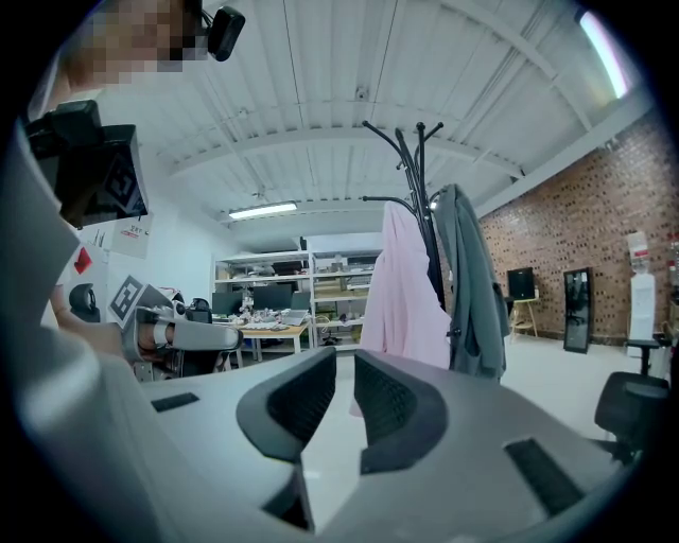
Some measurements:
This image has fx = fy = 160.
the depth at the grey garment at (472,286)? About 31 centimetres.
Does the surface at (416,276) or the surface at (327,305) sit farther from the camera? The surface at (327,305).
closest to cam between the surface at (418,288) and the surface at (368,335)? The surface at (418,288).
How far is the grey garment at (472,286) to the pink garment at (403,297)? About 17 centimetres.
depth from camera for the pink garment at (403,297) About 32 centimetres.
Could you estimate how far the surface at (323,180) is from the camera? About 233 centimetres.
